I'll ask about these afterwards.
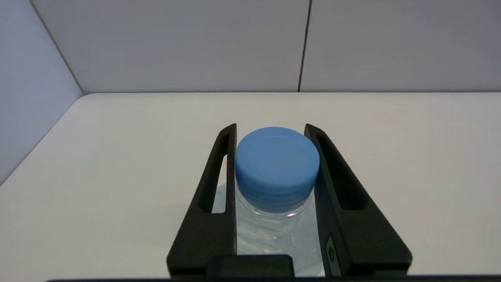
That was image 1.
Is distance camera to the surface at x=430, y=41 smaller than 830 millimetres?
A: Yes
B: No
A
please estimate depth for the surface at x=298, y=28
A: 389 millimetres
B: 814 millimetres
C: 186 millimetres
A
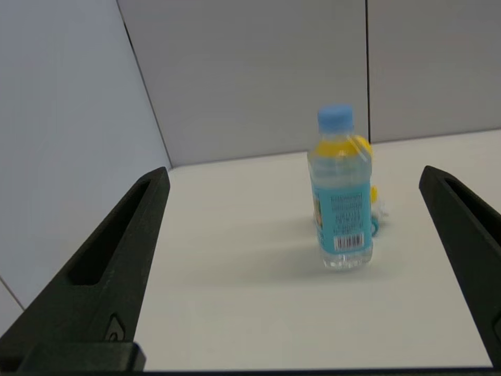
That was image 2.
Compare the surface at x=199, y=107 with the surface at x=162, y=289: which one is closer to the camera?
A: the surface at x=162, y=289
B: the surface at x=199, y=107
A
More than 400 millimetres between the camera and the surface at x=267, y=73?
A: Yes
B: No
A
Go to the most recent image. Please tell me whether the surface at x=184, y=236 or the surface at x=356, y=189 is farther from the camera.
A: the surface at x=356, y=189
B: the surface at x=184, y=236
B
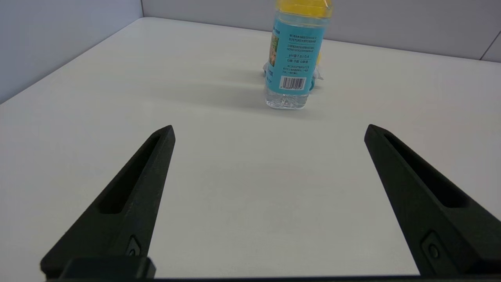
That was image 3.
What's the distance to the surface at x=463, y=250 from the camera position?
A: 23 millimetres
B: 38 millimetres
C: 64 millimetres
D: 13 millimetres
C
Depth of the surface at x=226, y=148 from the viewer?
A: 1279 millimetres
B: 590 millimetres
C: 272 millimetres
C
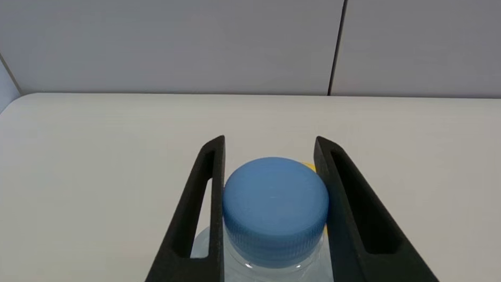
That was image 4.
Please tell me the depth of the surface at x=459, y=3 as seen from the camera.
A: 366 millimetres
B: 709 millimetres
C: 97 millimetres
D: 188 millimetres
A
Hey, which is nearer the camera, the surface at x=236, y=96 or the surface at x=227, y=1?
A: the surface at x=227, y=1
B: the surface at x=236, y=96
A
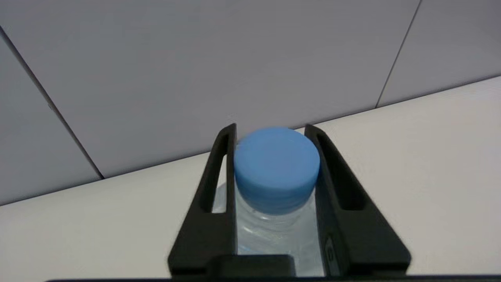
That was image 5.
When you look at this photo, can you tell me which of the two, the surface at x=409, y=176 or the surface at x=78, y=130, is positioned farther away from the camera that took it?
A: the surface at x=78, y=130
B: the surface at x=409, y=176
B
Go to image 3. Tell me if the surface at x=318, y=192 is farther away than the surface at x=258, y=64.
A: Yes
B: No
B
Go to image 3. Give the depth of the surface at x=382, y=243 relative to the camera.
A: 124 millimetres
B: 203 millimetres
B
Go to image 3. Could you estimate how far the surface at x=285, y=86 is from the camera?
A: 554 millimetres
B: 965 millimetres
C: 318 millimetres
C
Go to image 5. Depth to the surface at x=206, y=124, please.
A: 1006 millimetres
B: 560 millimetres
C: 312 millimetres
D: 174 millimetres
C
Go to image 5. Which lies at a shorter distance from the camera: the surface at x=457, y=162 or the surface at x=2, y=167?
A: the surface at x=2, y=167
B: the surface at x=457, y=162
A
